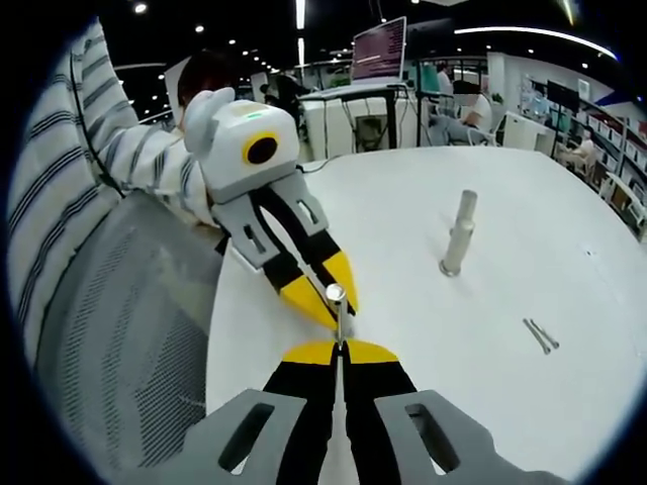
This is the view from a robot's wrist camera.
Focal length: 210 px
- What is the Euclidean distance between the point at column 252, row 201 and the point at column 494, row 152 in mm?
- 719 mm
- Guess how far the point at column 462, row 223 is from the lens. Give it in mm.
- 169 mm
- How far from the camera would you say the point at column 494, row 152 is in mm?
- 491 mm
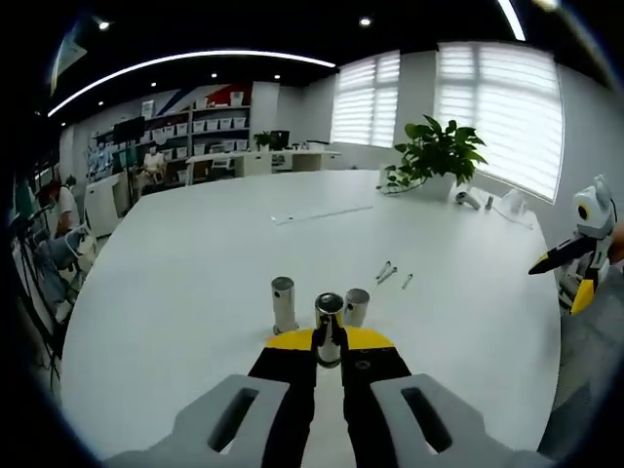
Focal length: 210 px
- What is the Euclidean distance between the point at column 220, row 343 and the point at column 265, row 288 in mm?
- 99 mm
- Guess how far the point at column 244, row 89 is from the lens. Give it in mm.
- 3799 mm
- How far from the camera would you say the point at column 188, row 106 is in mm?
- 3353 mm
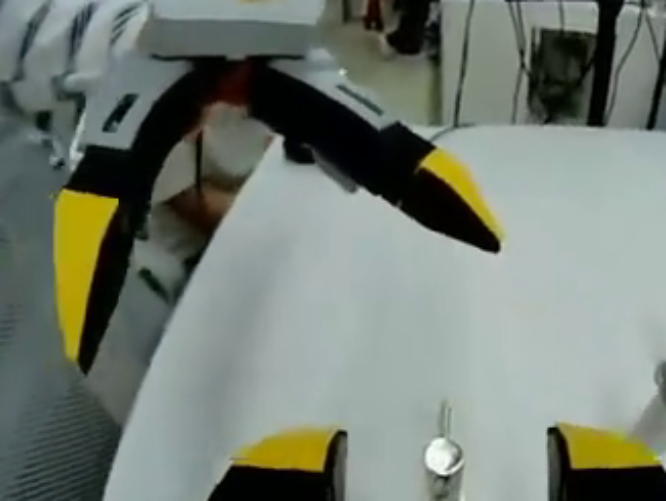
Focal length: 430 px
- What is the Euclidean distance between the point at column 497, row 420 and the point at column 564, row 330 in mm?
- 75 mm
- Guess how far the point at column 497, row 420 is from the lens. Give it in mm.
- 193 mm
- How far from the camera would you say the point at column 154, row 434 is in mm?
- 220 mm
